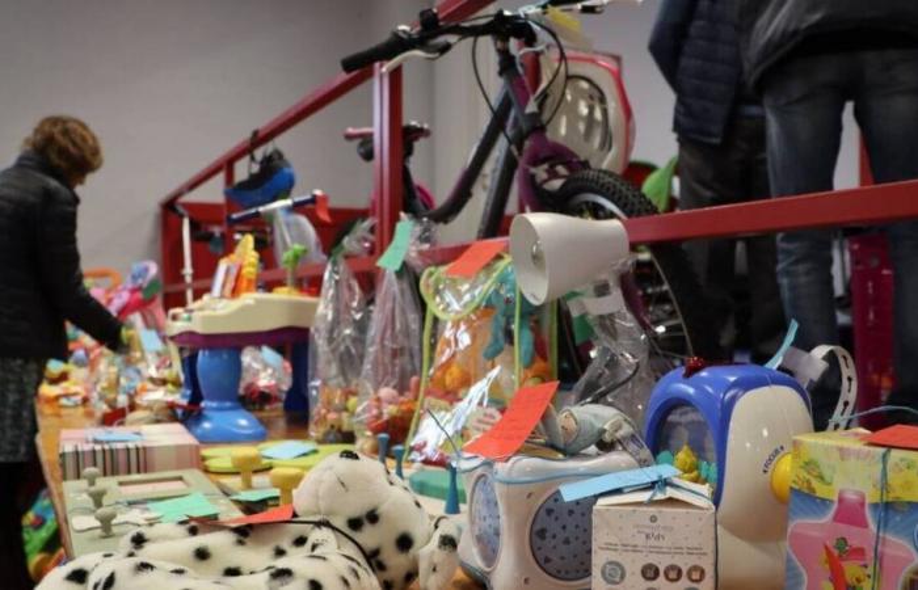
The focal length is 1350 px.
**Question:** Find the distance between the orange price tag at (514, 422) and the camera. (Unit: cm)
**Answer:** 163.0

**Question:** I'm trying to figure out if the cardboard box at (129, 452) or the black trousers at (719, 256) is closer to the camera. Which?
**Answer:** cardboard box

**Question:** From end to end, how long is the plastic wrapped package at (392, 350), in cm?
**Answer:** 43.3

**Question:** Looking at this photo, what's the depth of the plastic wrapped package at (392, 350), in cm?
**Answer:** 251.6

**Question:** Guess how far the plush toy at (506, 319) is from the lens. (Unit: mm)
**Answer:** 2146

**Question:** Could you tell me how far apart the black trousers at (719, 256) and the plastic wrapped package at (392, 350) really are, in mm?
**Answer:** 929

